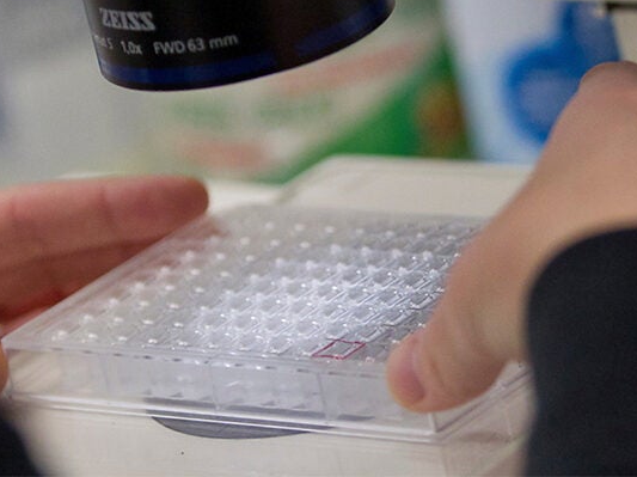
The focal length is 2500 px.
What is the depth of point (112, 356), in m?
0.58
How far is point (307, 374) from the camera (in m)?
0.56
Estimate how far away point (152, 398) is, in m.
0.58
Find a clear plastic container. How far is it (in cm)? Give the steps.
Position in the image: (255, 323)
Endpoints: (7, 353), (518, 368)
Size in the image = √((518 - 7)² + (368 - 353)²) = 511 px
Real size ≈ 12.0 cm
Depth = focal length × real size / size in the image = 2500 × 12.0 / 511 = 58.7 cm
